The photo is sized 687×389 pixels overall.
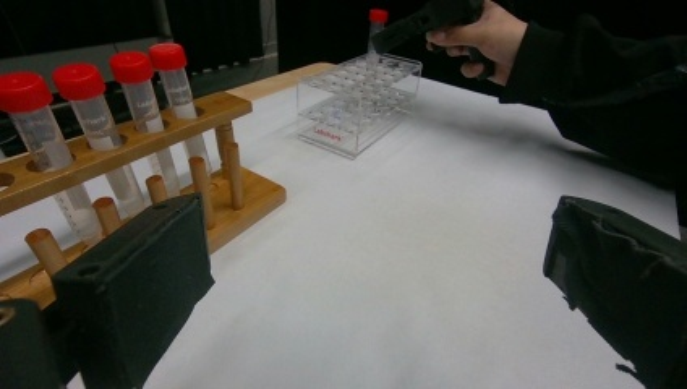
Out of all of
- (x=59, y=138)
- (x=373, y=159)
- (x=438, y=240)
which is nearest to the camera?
(x=59, y=138)

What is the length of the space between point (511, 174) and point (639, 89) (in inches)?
5.21

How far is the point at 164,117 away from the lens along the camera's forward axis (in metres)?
0.25

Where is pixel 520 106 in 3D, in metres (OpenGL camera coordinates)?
(0.278, 0.140, -0.549)

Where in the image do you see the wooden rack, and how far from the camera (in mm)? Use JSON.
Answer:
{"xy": [243, 195], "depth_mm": 298}

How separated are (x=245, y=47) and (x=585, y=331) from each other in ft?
8.77

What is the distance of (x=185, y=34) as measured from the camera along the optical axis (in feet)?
6.91

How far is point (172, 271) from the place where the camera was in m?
0.07

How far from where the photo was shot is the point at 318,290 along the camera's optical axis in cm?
24.2

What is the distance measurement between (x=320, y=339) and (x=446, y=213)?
168 mm

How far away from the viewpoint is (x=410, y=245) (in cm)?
28.4

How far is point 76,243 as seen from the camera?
0.783 ft

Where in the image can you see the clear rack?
[357,98]

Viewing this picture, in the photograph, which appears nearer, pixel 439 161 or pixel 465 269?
pixel 465 269

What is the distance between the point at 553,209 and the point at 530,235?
0.06 meters

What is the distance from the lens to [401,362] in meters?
0.20

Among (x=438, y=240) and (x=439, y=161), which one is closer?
(x=438, y=240)

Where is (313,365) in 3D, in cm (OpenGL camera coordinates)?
(-1.7, -9.7, -19.9)

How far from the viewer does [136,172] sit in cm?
34.0
